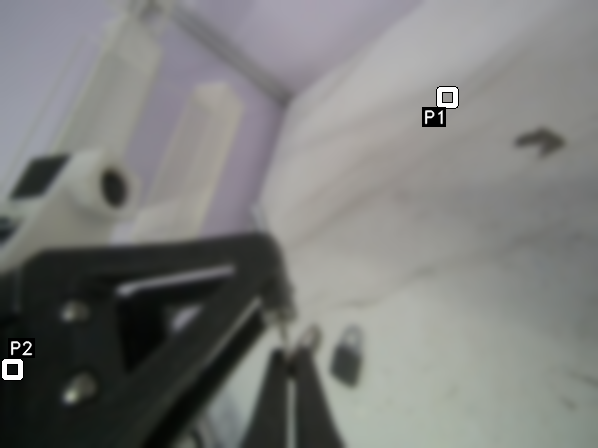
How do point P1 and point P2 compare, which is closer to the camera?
Of point P1 and point P2, the camera is closer to point P2.
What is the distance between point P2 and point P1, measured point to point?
Point P1 lies at a distance from point P2 of about 15.1 in.
